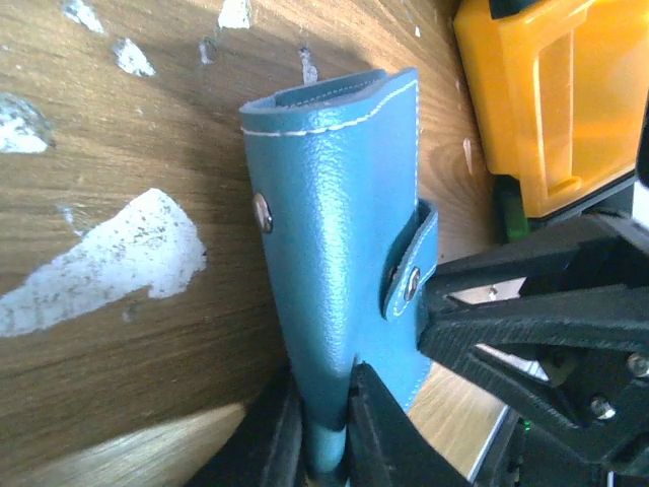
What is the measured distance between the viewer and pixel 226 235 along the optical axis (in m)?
0.08

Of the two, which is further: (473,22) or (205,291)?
(473,22)

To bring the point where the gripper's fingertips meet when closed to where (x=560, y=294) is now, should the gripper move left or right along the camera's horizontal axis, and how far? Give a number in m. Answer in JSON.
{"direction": "right", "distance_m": 0.075}

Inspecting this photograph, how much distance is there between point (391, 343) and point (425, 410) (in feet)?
0.33

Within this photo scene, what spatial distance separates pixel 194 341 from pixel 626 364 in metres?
0.13

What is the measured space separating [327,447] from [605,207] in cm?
21.8

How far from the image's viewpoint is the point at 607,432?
13.0 cm

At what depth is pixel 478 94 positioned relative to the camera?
188 millimetres

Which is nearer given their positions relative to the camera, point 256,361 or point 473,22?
point 256,361

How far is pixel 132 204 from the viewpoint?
0.204 feet

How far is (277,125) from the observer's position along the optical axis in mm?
53

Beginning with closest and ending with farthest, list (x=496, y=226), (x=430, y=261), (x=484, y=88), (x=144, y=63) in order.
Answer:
(x=144, y=63) < (x=430, y=261) < (x=484, y=88) < (x=496, y=226)

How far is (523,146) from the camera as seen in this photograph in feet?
0.60

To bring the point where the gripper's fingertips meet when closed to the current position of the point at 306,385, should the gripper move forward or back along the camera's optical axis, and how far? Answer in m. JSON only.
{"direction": "back", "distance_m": 0.023}

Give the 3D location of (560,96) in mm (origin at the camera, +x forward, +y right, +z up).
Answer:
(165, 99, 63)

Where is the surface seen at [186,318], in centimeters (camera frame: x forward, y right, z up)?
(7.2, -2.5, -1.3)

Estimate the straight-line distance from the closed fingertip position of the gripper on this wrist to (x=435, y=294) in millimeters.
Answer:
66

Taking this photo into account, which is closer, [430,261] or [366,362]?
[366,362]

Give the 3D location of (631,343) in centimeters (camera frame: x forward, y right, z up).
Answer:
(11.3, 8.9, -2.8)

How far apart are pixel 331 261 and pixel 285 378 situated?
35mm

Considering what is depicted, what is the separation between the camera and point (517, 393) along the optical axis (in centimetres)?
13.3

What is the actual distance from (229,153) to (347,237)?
3.1 centimetres

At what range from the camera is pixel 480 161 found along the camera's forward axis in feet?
0.74

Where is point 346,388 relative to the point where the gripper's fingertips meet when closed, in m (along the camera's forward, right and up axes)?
(-0.020, 0.004, 0.008)

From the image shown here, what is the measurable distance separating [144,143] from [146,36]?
17 millimetres

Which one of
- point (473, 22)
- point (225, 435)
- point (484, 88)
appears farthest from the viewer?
point (484, 88)

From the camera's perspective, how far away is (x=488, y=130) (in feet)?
0.66
